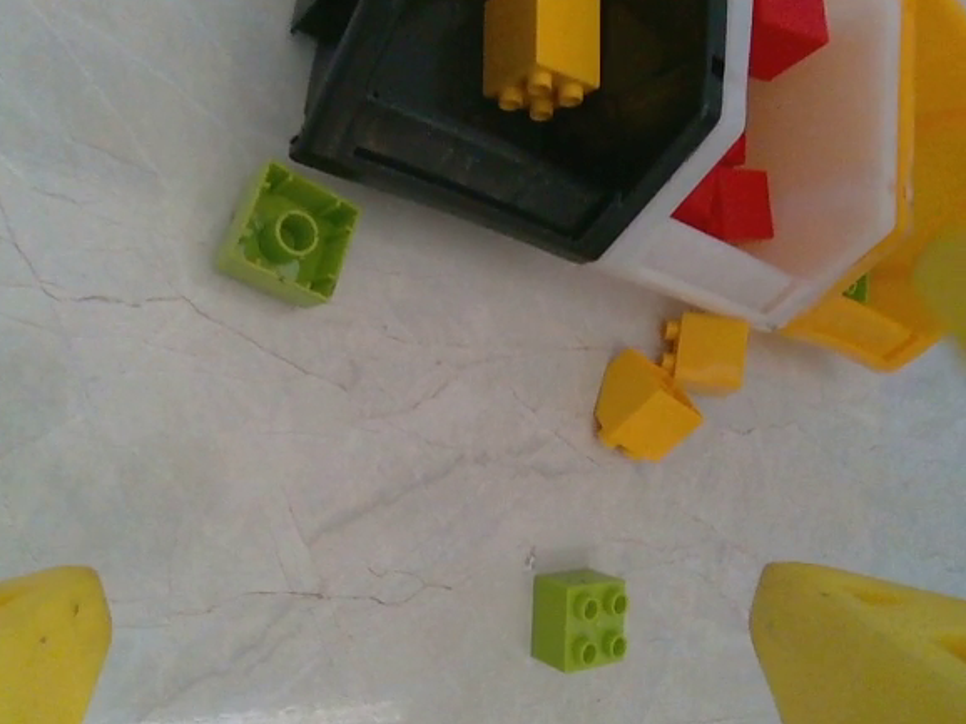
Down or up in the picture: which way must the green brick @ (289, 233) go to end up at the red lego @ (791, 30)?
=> up
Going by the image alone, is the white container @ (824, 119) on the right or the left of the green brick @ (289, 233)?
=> right
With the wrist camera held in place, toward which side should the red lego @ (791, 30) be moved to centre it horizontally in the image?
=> left
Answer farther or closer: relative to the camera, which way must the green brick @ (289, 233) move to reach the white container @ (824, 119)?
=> farther
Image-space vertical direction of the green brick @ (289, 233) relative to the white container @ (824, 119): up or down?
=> down
